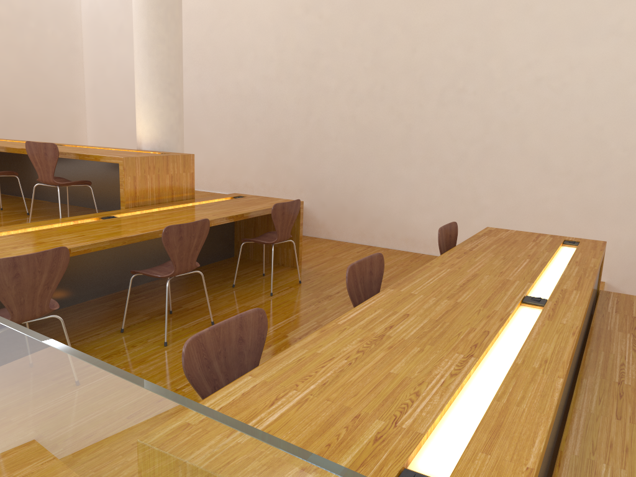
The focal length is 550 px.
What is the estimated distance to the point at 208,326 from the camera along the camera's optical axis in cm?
348

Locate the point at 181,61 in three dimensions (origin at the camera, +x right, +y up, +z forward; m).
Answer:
(-1.24, 1.61, 5.01)

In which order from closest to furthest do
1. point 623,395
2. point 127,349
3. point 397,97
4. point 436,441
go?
point 436,441, point 623,395, point 127,349, point 397,97

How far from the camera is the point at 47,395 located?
129 cm

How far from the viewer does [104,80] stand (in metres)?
7.60

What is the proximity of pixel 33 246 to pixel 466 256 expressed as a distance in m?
2.29

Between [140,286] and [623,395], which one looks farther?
[140,286]

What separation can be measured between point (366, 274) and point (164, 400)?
1560 millimetres

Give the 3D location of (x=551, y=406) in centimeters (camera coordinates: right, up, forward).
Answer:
(59, -43, 140)

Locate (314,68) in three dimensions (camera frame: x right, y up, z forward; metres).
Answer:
(-0.04, 1.84, 5.96)

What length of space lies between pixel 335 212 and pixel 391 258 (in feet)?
3.24

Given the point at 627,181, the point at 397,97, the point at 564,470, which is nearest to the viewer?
the point at 564,470

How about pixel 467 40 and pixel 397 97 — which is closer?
pixel 467 40

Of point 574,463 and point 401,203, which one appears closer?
point 574,463

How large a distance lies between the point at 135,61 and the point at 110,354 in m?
2.94

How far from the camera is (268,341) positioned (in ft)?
10.7

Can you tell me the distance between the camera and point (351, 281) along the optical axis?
2344mm

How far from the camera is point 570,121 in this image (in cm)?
480

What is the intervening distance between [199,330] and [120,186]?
4.55 feet

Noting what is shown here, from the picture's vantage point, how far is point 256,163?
6546 mm

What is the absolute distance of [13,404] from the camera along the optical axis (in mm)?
1393

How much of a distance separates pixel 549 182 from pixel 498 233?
63.9 inches

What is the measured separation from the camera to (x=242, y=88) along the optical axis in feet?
21.2
